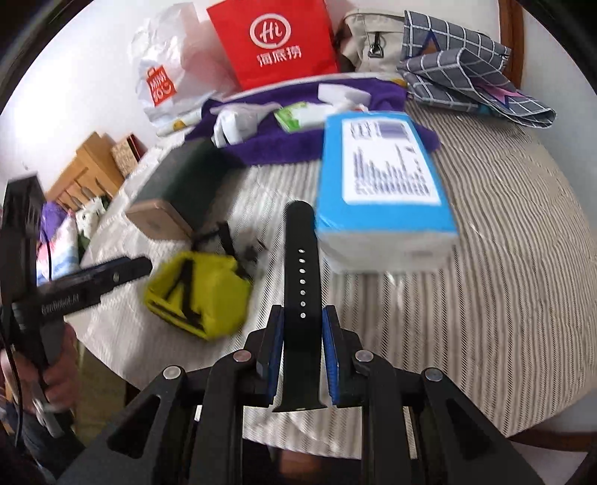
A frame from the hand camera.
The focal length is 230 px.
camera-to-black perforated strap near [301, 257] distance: 0.146 m.
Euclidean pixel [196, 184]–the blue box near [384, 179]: 0.199 m.
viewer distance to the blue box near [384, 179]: 0.141 m.
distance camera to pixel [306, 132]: 0.235 m.
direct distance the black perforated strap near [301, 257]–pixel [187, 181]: 0.165 m.
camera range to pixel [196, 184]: 0.231 m.
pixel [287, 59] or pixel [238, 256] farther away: Pixel [287, 59].
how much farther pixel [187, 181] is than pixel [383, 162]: 0.068 m.
